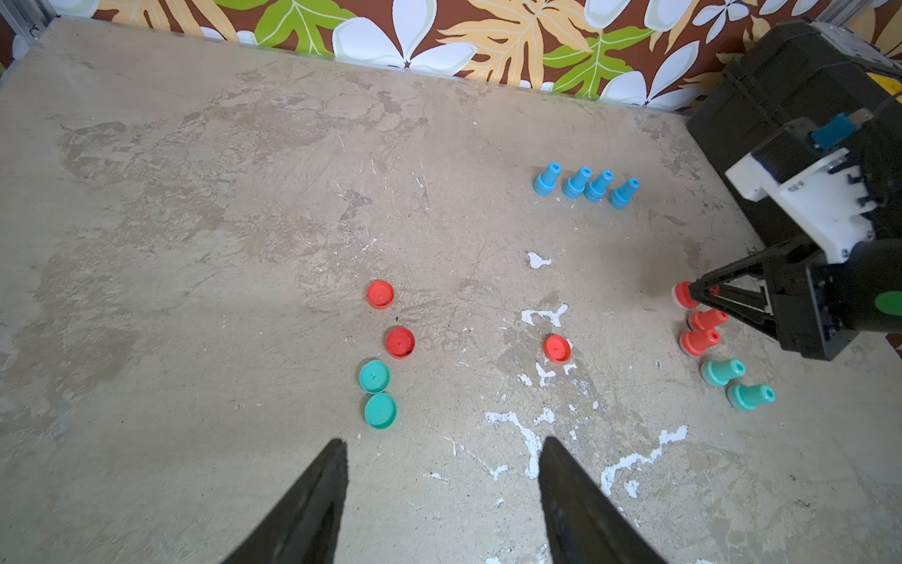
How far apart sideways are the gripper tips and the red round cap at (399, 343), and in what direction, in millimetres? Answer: Left: 44 millimetres.
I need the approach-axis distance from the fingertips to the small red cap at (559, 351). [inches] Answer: 7.8 inches.
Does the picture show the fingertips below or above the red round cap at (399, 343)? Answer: Below.
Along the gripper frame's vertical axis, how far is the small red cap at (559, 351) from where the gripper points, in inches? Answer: Down: 4.9 inches.
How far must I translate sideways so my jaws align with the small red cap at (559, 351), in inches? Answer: Right: 4.6 inches.
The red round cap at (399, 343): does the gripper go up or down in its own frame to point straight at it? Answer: Down.
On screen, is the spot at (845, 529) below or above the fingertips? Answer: Below.
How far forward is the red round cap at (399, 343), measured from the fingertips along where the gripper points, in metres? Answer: 0.172 metres.
